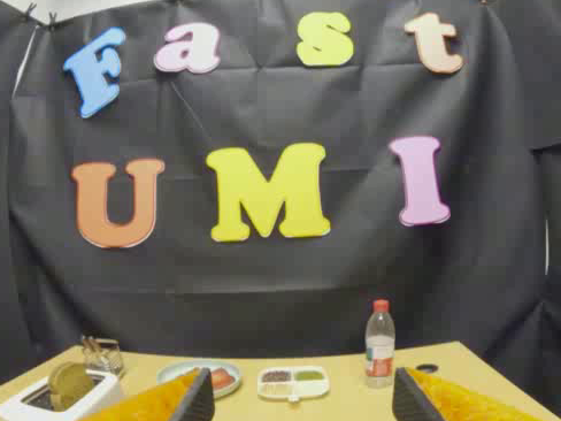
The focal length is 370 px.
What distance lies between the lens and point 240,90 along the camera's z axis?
1.159 metres

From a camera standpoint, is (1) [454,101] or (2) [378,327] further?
(1) [454,101]

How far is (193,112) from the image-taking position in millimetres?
1161

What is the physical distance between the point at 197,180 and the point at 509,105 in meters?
1.099

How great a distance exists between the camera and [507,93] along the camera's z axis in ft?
3.475

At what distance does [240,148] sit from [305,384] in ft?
2.619

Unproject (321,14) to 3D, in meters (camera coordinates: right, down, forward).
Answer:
(0.132, -0.818, 1.165)

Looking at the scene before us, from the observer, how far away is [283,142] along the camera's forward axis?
1.141 metres

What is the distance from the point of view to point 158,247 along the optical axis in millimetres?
1121

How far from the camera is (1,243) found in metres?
0.988

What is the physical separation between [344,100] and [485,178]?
54.8cm

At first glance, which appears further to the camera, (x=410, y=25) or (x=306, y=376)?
(x=410, y=25)

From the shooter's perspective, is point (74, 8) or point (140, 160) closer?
point (140, 160)

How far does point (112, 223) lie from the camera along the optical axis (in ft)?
3.711

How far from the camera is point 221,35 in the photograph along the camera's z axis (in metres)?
1.184

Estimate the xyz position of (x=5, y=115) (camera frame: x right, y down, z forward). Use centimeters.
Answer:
(-103.4, -39.5, 103.8)

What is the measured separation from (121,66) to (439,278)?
140.1 cm

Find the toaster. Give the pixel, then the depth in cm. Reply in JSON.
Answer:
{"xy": [60, 400], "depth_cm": 35.7}
